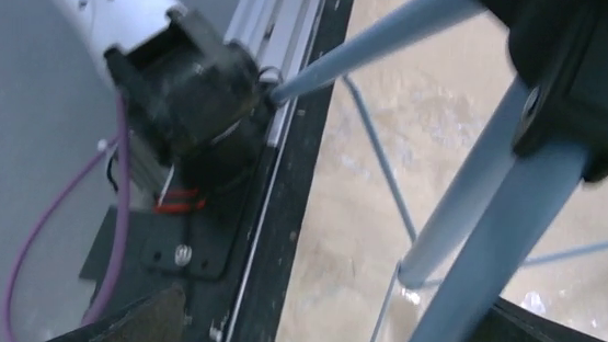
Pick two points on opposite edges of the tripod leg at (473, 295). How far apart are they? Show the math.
True size ~ 1.3 cm
Opposite edges: (446, 276), (490, 307)
Size in pixels = sqrt((490 - 446)**2 + (307 - 276)**2) = 54 px
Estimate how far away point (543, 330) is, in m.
0.097
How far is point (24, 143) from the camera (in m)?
0.449
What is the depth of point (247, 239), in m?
0.383
